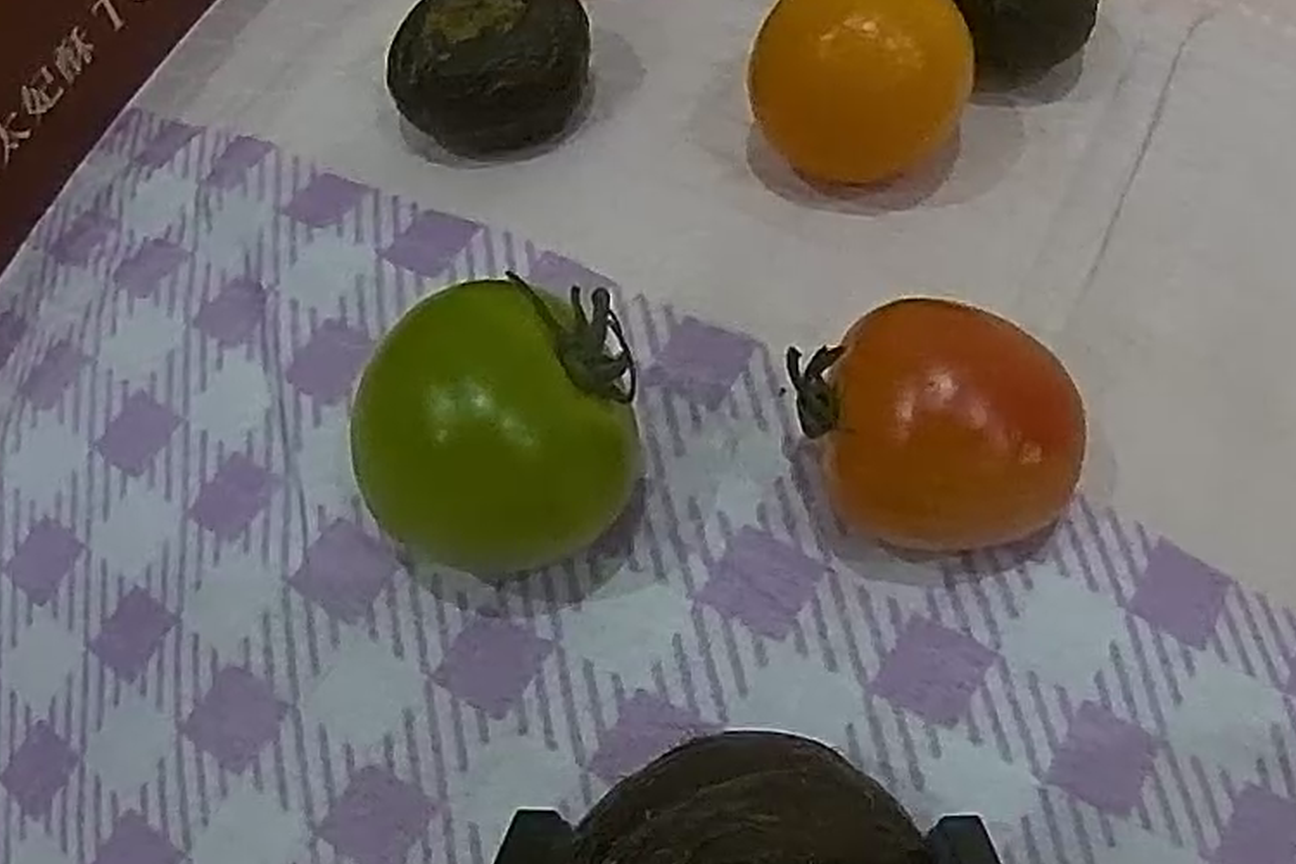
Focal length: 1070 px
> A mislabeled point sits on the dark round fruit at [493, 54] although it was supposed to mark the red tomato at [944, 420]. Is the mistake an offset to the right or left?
left
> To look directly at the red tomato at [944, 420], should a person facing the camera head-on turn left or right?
left
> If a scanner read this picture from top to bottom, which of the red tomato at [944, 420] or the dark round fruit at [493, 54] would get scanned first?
the dark round fruit
